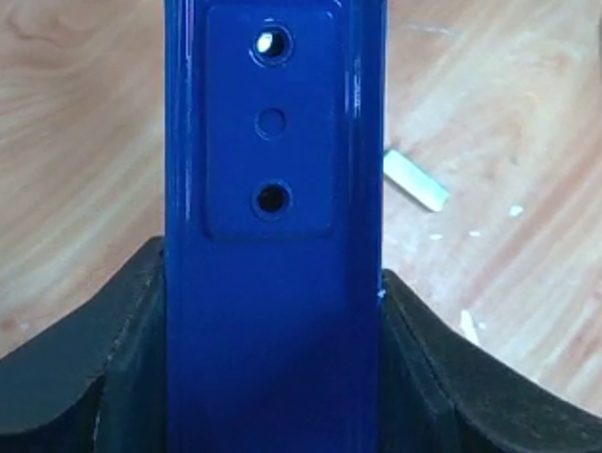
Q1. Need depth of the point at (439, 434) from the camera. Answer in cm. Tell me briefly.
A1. The range from the camera to the point at (439, 434) is 7.9 centimeters.

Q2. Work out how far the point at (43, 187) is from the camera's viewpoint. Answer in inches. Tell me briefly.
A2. The range from the camera to the point at (43, 187) is 13.1 inches.

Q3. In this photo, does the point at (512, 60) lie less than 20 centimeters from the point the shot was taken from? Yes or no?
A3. No.

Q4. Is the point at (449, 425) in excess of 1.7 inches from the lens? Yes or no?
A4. Yes.

